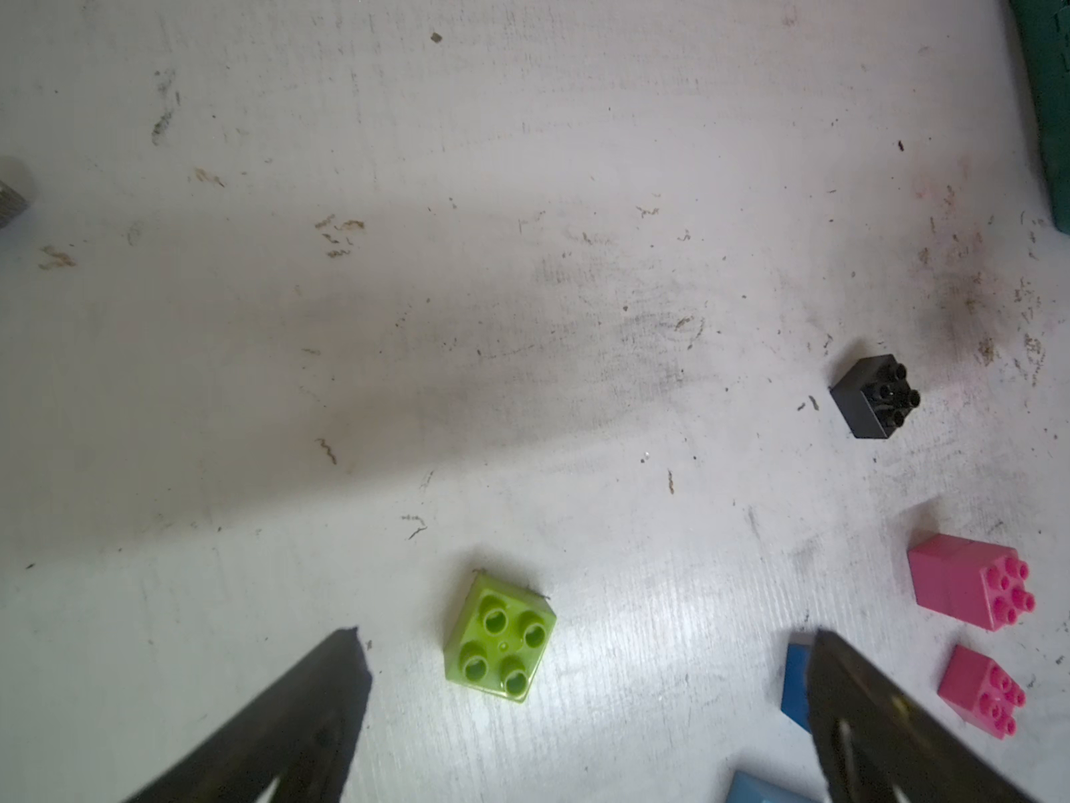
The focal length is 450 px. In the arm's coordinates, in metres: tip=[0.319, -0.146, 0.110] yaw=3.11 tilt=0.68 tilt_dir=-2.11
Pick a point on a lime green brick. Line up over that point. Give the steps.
Lime green brick: pixel (496, 645)
Where the gripper would land: (501, 557)
Error right in the picture ≈ -0.005 m
Error up in the picture ≈ -0.025 m
Picture right, in the arm's axes = (cos(yaw), sin(yaw)) = (cos(3.11), sin(3.11)) = (-1.000, 0.032)
Picture up, in the arm's axes = (-sin(yaw), cos(yaw)) = (-0.032, -1.000)
Move = error right · picture right + error up · picture up = -0.005 · (-1.000, 0.032) + (-0.025) · (-0.032, -1.000) = (0.006, 0.025) m
Goal = tip + move = (0.319, -0.146) + (0.006, 0.025) = (0.325, -0.121) m
Distance to move = √(0.006² + 0.025²) = 0.026 m
Lined up to begin with (within 0.02 m)? 0.026 ≥ 0.02, so no
